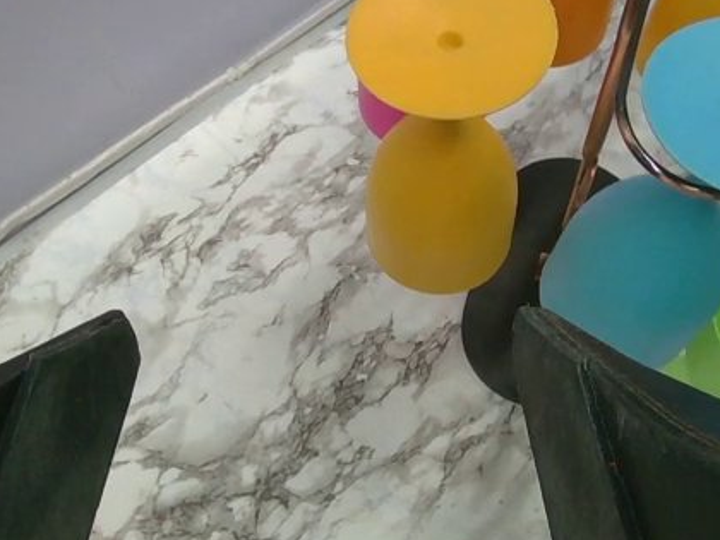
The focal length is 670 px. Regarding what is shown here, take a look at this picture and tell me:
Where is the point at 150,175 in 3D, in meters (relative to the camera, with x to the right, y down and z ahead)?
(-0.202, -0.091, 0.641)

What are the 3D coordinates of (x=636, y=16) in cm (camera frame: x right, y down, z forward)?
(12.5, -11.4, 29.8)

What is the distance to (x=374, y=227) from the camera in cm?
34.6

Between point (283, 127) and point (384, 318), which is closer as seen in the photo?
point (384, 318)

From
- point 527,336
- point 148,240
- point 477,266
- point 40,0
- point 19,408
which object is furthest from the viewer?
point 148,240

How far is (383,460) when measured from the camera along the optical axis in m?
0.506

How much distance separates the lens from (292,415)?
526 mm

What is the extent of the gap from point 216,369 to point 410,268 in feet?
0.847

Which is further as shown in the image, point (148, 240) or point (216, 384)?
point (148, 240)

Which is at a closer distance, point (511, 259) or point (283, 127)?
point (511, 259)

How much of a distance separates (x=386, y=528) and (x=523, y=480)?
0.104m

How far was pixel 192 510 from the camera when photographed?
1.648ft

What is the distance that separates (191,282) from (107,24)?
0.234 m

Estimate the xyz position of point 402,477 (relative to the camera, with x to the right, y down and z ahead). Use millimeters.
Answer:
(31, 152, 499)

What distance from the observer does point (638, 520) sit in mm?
89

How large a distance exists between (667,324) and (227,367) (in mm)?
358

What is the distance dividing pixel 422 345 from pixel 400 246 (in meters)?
0.218

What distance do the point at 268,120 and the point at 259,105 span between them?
2.3cm

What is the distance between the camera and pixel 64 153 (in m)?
0.632

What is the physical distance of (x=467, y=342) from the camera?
0.521 metres

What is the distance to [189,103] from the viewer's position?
679 mm

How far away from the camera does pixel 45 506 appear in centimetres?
10.6

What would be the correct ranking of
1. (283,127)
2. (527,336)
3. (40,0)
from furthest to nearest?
(283,127) → (40,0) → (527,336)
